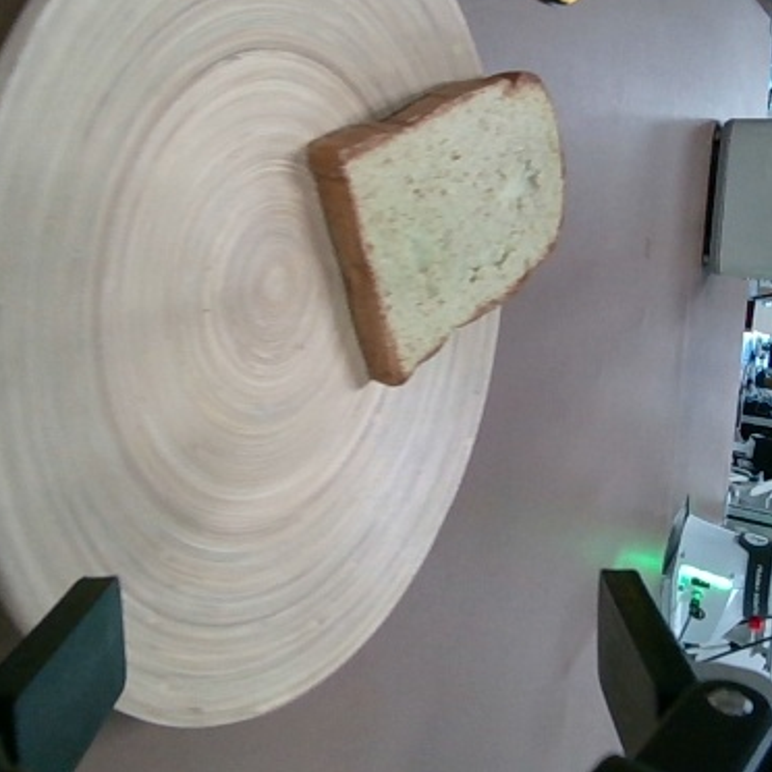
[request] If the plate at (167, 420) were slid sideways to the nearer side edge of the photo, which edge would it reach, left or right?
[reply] left
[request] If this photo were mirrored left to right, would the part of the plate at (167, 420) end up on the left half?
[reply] no
